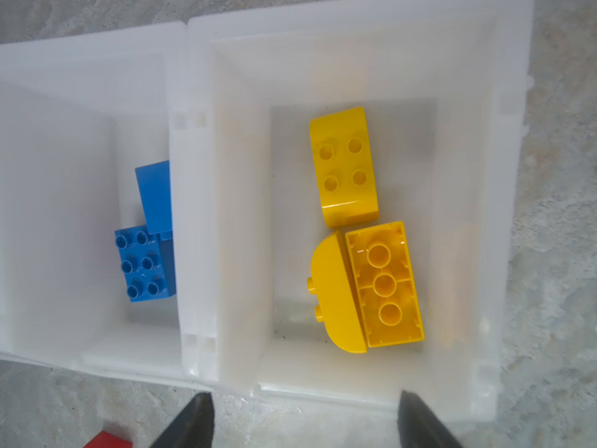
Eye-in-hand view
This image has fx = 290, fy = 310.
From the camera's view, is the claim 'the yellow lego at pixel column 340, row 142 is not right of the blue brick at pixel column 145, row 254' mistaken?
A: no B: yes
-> B: yes
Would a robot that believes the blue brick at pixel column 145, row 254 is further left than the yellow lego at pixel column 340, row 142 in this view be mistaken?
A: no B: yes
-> A: no
